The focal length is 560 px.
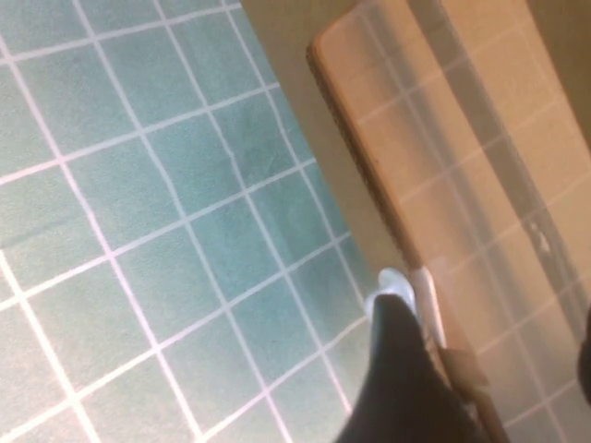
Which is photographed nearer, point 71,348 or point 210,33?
point 71,348

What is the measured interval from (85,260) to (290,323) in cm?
11.3

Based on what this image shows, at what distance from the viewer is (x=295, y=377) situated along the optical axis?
302 mm

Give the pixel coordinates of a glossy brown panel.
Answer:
(442, 167)

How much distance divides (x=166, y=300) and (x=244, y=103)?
0.12 m

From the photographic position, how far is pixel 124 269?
26.5cm

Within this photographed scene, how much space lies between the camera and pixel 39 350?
24.0 cm

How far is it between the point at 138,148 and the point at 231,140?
0.173ft

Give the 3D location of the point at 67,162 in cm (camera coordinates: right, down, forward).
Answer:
(-10.2, -3.0, 26.1)

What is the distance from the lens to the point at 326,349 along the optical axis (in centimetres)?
31.6

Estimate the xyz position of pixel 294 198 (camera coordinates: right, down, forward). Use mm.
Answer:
(4, -17, 323)

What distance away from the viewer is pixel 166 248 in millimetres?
278

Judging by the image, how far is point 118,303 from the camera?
10.28 inches

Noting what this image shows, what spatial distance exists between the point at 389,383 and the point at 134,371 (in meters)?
0.21

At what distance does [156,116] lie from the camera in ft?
0.95

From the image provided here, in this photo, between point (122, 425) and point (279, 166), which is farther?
point (279, 166)

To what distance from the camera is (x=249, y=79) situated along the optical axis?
0.32 meters
